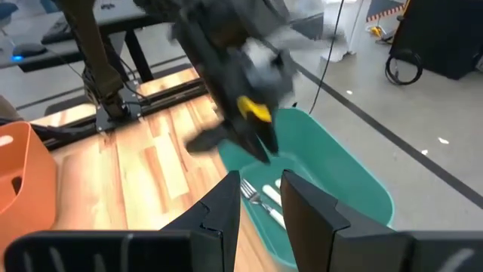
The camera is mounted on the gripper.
Q: In the wrist cam, what up/down offset separates the end effector's pointing axis from the fork?
A: Down: 0.221 m.
